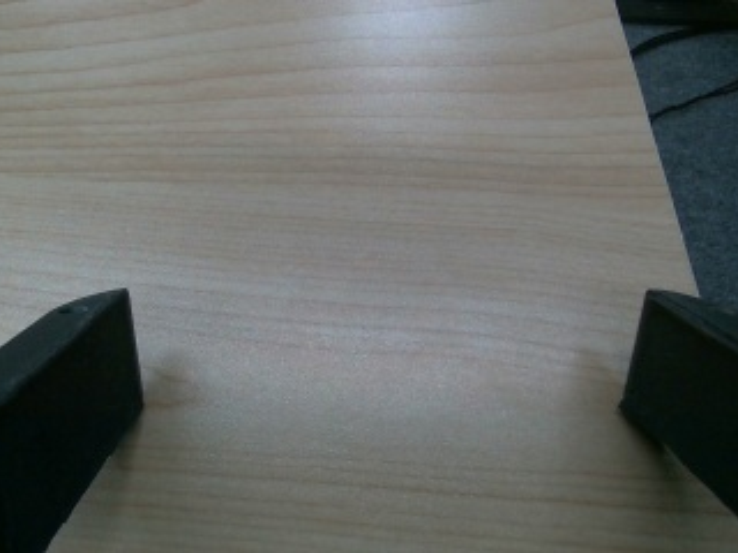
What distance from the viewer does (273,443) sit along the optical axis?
93mm

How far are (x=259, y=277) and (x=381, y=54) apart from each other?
2.98 inches

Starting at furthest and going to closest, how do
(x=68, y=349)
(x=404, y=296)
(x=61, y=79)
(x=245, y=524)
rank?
(x=61, y=79) > (x=404, y=296) > (x=245, y=524) > (x=68, y=349)

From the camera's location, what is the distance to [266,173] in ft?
0.395

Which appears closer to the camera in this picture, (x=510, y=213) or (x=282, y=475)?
(x=282, y=475)

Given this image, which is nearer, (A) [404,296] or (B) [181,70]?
(A) [404,296]

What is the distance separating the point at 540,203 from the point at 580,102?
3.6cm

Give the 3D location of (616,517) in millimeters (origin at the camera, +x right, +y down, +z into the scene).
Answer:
(44, 43, 91)

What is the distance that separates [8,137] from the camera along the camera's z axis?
121 mm

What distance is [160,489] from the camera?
0.290ft

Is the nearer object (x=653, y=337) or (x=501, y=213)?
(x=653, y=337)

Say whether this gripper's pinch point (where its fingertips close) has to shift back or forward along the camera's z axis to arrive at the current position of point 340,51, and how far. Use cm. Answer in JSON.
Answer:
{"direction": "forward", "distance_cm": 2.8}

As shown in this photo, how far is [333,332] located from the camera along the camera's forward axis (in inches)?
4.07

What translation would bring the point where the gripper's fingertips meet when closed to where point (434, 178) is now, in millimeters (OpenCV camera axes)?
(13, -30, 9)

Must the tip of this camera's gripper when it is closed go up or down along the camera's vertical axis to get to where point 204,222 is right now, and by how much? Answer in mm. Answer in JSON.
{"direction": "up", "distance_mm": 19}

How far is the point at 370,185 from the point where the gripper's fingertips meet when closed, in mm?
29

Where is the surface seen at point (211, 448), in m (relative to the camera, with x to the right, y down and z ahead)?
(-0.030, 0.032, 0.092)

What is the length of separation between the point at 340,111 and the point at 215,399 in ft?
0.258

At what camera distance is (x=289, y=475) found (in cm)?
9.1

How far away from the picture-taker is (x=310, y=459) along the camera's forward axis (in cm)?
9.2

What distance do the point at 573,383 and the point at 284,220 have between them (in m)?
0.070

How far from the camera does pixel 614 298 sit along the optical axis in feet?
0.361

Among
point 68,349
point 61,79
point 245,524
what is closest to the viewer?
point 68,349

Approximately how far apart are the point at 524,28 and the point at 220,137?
0.093 meters

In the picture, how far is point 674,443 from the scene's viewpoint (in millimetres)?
78

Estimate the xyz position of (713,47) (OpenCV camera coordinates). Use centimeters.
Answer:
(76.5, -51.1, 115.3)
